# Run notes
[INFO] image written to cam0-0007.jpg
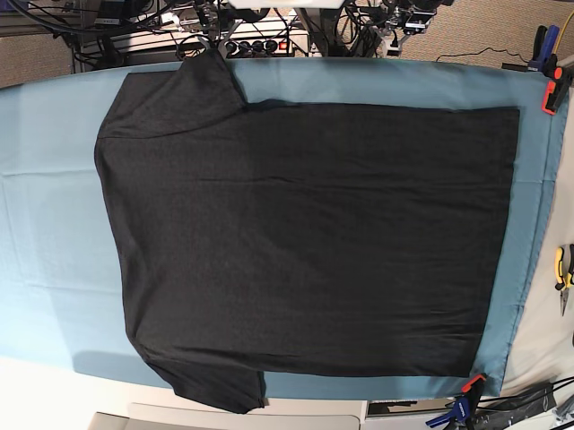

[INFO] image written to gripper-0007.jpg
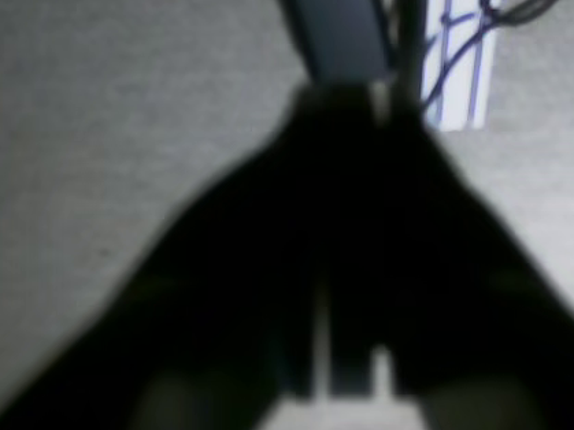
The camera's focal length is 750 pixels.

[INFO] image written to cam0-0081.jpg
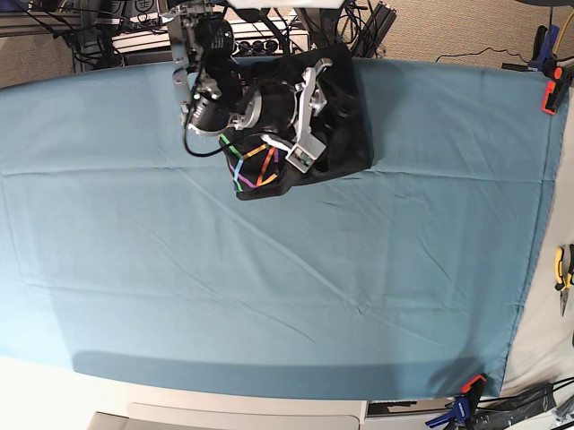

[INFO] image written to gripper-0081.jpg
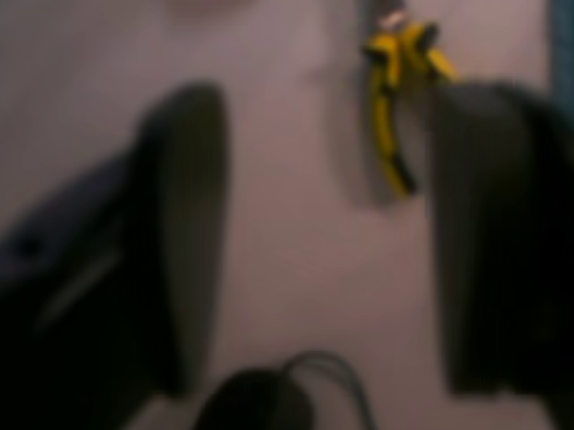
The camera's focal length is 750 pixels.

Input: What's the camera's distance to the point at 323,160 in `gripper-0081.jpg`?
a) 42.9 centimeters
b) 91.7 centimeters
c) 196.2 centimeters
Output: a) 42.9 centimeters
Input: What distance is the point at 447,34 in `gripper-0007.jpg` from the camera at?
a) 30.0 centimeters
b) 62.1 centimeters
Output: b) 62.1 centimeters
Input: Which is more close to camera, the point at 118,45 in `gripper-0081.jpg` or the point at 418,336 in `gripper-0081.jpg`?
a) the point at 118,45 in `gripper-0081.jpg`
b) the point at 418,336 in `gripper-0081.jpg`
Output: b) the point at 418,336 in `gripper-0081.jpg`
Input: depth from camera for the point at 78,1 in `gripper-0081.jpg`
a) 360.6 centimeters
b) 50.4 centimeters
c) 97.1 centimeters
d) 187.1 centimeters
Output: b) 50.4 centimeters
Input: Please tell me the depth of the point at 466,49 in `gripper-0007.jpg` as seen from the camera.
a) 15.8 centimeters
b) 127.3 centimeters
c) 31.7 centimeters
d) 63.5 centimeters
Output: d) 63.5 centimeters
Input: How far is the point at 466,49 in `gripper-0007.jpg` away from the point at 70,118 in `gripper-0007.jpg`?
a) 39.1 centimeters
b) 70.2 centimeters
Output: a) 39.1 centimeters
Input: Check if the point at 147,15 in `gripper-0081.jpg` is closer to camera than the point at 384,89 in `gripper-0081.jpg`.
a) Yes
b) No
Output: b) No
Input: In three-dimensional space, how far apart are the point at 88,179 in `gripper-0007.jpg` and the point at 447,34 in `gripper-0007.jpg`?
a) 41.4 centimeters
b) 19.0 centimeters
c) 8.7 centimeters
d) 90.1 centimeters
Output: a) 41.4 centimeters
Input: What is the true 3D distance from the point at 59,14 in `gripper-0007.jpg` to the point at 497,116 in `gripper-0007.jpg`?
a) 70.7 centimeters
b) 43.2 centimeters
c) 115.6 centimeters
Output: b) 43.2 centimeters
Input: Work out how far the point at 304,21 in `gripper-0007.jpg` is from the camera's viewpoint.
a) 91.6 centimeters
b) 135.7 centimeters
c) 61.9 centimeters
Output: c) 61.9 centimeters
